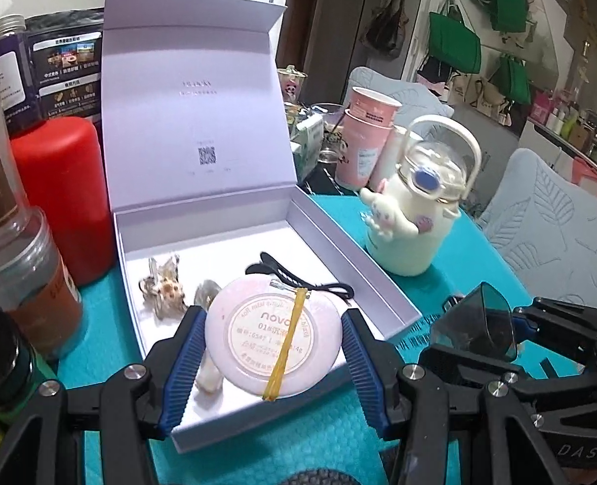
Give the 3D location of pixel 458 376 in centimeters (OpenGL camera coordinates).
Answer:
(7.2, -5.9, -11.2)

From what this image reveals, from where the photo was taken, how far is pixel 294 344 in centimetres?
10.8

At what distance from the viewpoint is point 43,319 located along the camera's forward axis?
160 mm

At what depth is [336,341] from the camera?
0.374ft

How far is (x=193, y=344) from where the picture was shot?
0.331 ft

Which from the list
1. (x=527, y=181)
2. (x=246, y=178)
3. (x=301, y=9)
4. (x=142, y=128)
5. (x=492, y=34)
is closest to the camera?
(x=142, y=128)

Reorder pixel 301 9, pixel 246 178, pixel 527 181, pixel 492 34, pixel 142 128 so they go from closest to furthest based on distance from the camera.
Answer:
pixel 142 128
pixel 246 178
pixel 527 181
pixel 492 34
pixel 301 9

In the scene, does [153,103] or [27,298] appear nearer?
[27,298]

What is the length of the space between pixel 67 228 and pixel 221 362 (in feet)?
0.669

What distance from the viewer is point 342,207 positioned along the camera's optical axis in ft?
1.498

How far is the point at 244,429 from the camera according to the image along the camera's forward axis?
190 mm

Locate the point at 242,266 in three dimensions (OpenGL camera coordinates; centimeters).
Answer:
(-6.0, -2.7, -32.2)

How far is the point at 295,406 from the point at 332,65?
349.9 cm

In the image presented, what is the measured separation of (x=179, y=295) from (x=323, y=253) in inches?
6.78

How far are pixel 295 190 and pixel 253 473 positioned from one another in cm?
30.8

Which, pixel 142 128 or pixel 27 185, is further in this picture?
pixel 142 128

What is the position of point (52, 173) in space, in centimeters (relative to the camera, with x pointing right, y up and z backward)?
(-18.9, 5.3, -17.2)

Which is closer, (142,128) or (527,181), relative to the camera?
(142,128)

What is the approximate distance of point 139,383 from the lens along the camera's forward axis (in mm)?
70

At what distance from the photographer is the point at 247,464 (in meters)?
0.172

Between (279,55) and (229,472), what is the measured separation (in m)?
4.076

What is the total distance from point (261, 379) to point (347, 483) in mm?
160

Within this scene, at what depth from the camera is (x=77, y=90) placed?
23.5cm
